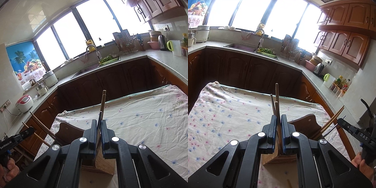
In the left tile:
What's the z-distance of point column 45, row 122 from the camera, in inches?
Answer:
Roughly 41.5 inches
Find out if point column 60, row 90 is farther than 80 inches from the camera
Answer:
Nope
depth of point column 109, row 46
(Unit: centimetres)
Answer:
Roughly 139.5 centimetres
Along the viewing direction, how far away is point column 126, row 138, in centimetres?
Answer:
Roughly 26.6 centimetres
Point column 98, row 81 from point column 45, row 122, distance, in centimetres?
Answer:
Roughly 94.4 centimetres
